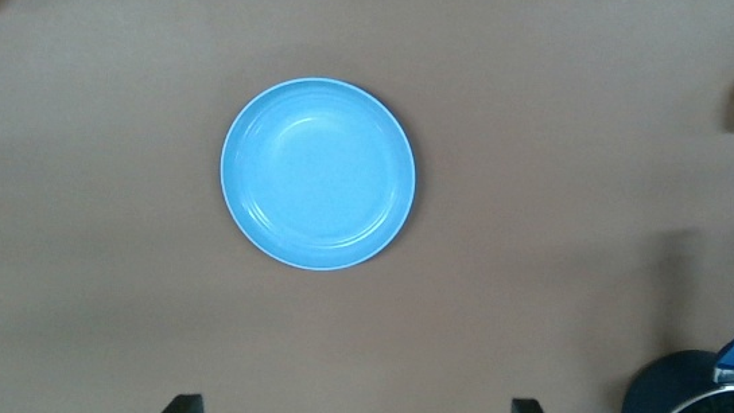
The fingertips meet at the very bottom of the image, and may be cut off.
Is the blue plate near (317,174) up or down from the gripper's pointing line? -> up
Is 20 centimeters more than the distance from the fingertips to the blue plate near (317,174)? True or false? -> false
